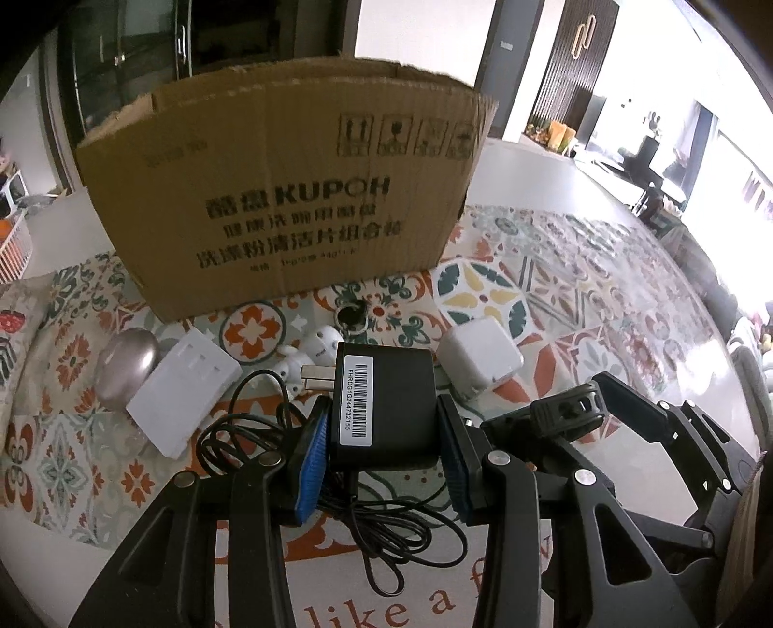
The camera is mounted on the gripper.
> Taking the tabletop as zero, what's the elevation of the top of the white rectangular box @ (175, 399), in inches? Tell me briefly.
Its top is 0.7 in up.
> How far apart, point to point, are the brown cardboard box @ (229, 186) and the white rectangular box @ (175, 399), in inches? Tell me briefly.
4.8 in or so.
